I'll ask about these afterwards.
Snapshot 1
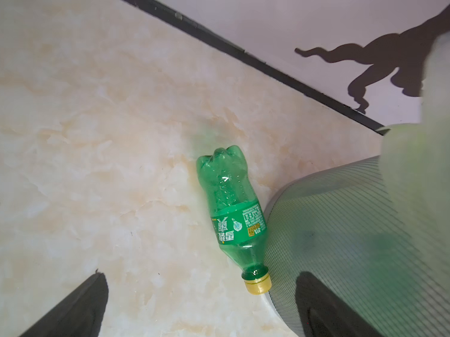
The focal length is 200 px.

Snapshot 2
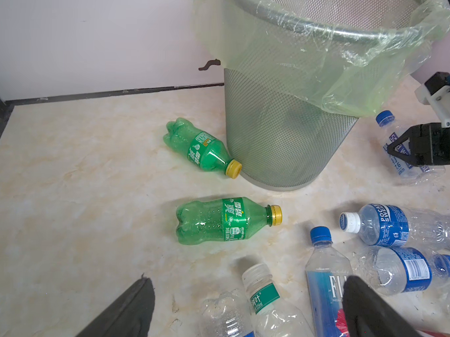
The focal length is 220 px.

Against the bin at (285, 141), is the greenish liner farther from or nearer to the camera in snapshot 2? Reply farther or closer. closer
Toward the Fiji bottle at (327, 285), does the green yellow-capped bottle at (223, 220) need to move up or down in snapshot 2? down
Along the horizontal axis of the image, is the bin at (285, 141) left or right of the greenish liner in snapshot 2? left
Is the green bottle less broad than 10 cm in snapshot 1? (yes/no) yes
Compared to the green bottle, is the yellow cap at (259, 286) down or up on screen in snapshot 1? down
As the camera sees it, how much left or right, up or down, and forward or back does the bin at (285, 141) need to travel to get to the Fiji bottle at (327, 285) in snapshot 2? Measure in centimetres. 4.9 cm right; 18.0 cm down; 2.8 cm back
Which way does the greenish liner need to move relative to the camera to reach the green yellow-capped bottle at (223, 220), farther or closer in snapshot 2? farther
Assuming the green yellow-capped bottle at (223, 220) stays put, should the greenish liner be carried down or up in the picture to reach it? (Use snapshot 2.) down
